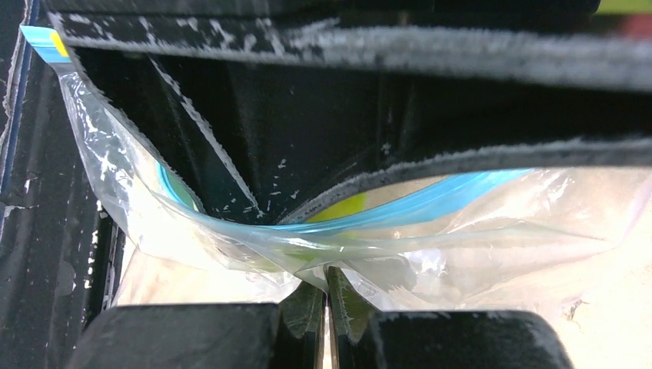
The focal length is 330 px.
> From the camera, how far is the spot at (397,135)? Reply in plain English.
The distance between the lens and the spot at (397,135) is 5.0 cm.
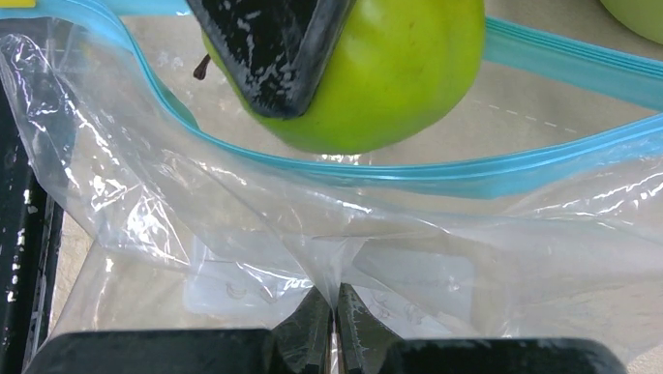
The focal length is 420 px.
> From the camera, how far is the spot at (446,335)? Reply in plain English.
The distance between the lens and the spot at (446,335) is 18.0 cm.
